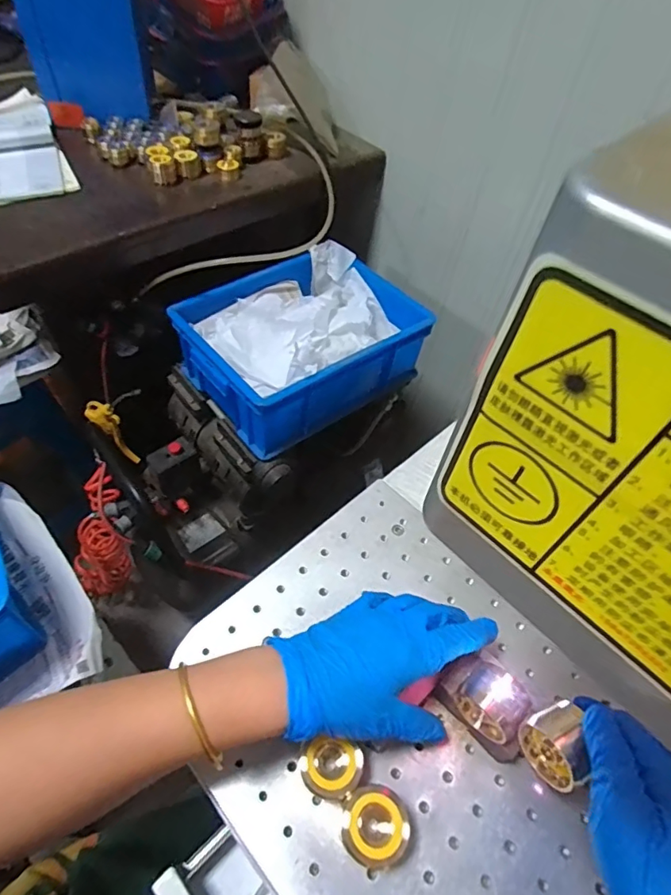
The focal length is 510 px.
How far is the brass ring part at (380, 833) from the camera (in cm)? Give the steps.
Edge pixels: (376, 785), (376, 870)
Actual size ≈ 5.2 cm
Size in the image = 870 - 785 = 85 px
Distance = focal length × actual size / size in the image = 510 × 5.2 / 85 = 31.2 cm
